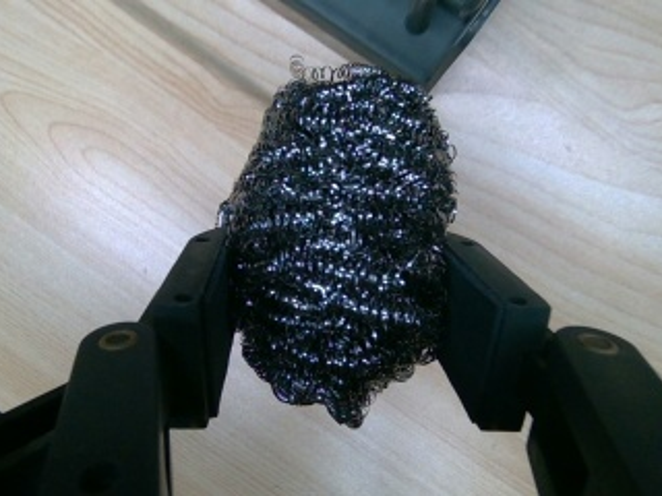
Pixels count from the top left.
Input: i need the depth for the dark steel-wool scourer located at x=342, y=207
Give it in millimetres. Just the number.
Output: 70
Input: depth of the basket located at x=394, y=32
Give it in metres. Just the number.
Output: 0.186
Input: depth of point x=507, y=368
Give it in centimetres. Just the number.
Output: 7.3
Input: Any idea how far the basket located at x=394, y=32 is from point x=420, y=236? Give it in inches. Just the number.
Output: 5.6
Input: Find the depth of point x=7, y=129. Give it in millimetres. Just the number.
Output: 209
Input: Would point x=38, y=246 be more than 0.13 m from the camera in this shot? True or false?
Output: true
